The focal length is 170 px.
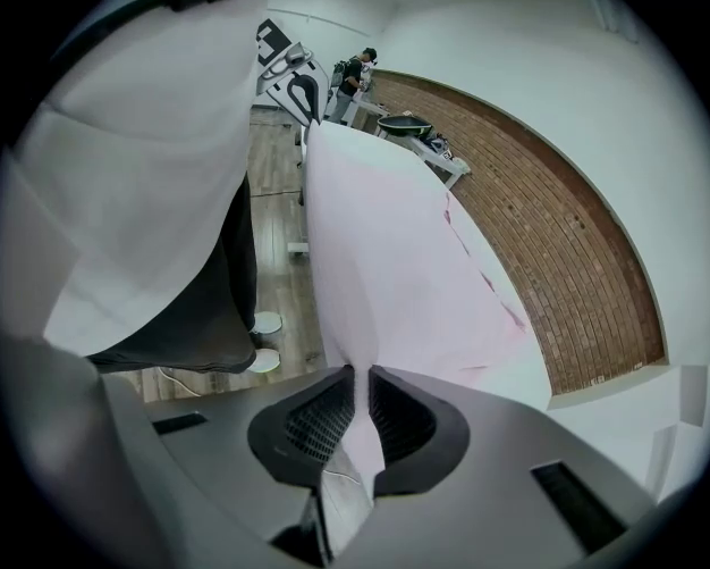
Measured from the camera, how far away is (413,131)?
40.42 inches

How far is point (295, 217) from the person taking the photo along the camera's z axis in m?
1.280

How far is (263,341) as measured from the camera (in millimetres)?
827

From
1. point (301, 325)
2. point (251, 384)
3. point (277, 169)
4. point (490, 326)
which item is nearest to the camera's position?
point (490, 326)

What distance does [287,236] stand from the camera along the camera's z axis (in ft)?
3.842

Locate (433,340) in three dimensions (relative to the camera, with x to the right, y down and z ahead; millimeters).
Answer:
(100, 71, 202)

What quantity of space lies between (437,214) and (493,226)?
4.132 feet

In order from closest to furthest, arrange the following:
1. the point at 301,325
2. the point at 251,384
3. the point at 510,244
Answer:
the point at 251,384
the point at 301,325
the point at 510,244

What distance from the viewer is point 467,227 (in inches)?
17.88

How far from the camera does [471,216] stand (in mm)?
1323

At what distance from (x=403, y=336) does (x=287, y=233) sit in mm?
1214

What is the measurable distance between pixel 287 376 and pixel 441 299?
845mm

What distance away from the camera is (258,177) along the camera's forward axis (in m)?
1.362

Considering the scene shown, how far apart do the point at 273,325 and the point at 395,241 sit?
0.817 metres

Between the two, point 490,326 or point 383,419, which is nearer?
point 383,419

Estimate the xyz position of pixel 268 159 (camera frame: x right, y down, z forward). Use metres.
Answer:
(-0.968, -1.371, 1.547)

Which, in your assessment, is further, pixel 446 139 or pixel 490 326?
pixel 446 139

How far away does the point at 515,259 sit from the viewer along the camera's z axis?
103.2cm

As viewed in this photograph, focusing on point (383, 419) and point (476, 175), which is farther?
point (476, 175)

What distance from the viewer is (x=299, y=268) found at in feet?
3.573

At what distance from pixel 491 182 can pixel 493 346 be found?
159.2 cm

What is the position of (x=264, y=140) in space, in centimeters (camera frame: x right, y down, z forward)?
(-121.0, -189.7, 174.0)
